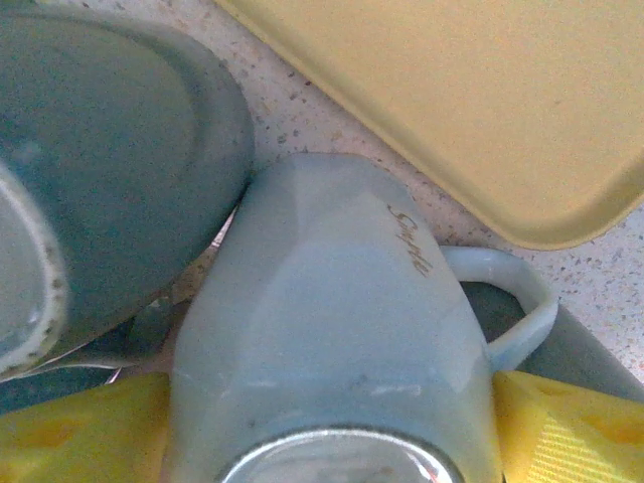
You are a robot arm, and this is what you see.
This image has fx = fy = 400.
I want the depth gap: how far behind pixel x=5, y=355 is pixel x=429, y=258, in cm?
2.8 cm
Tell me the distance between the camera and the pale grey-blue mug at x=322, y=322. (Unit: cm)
7.1 cm
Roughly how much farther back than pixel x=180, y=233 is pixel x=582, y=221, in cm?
6.6 cm
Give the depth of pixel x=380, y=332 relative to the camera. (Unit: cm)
7.1 cm
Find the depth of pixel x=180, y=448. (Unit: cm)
7.0 cm
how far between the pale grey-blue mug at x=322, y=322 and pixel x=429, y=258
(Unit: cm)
3.6 cm
